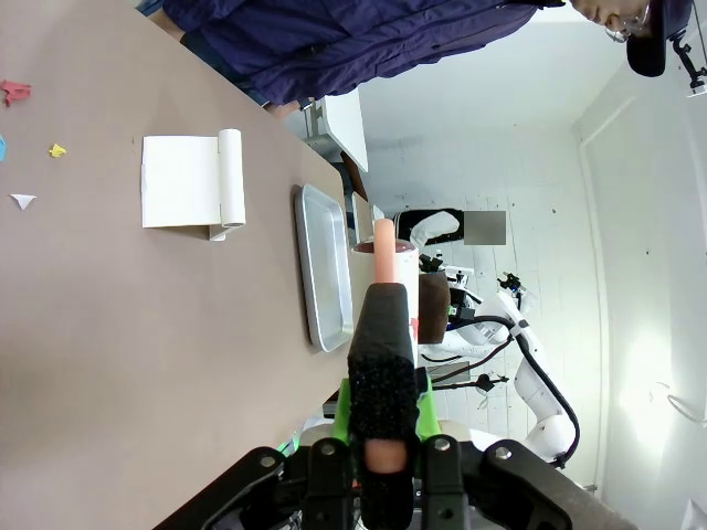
**closer to camera: the spot at column 154, row 192 or the spot at column 583, row 35? Reply in plain English.**
Closer: the spot at column 154, row 192

**What's the additional depth of the spot at column 646, row 486 compared with the spot at column 147, row 476? In inches, please. Reply in plain English.**
That's about 73.1 inches.

**Is the spot at column 108, row 431 further back in the scene than the spot at column 221, row 149? True or false?**
false

**Guess how far the spot at column 34, row 141 is from the lens. In inches, please. Reply in plain English.**
9.5 inches or so.

**Based on this photo, what's the distance between the spot at column 34, row 141 and the spot at column 646, row 486? In inches, please. Reply in plain English.**
Around 143.6 inches.

**Judging from the image, how far is the spot at column 108, row 431 from the spot at column 583, row 35? In inches, please. Reply in plain English.**
Straight line: 117.1 inches.

